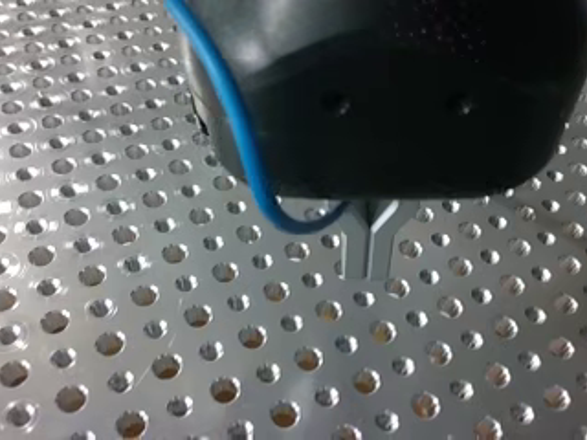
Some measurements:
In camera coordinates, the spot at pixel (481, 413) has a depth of 17 centimeters.
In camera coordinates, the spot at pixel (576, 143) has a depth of 27 centimeters.
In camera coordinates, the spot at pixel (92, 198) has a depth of 22 centimeters.
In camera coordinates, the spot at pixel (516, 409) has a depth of 18 centimeters.
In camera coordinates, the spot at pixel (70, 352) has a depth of 18 centimeters.
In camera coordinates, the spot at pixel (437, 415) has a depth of 17 centimeters.
